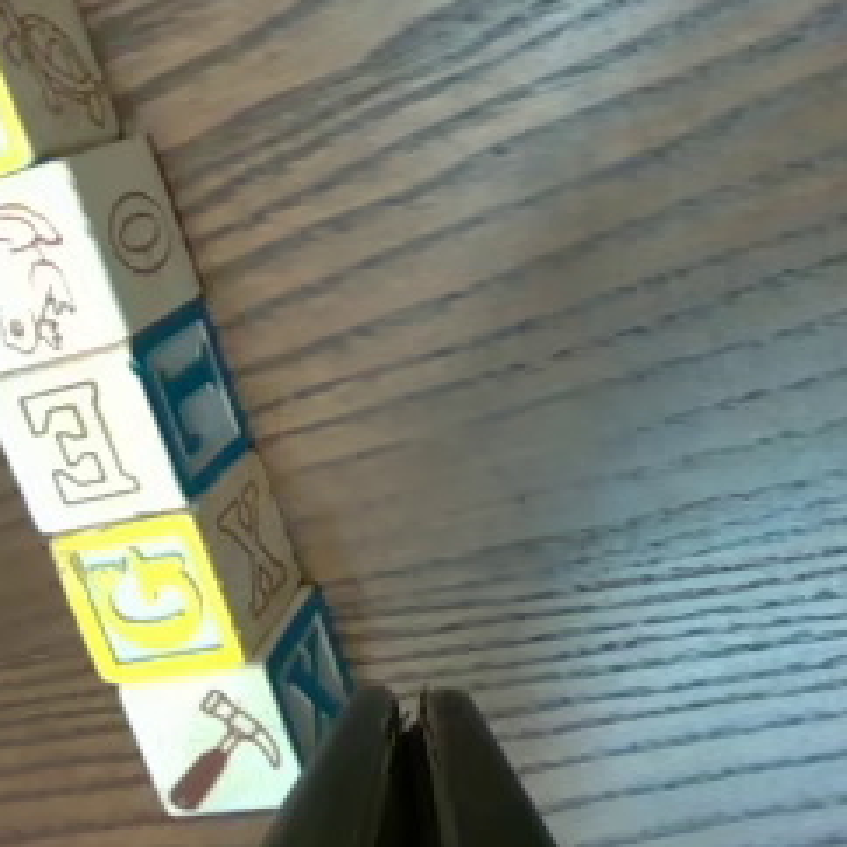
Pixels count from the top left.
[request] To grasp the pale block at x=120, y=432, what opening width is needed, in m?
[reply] 0.040 m.
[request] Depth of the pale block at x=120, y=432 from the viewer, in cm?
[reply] 18.8 cm.
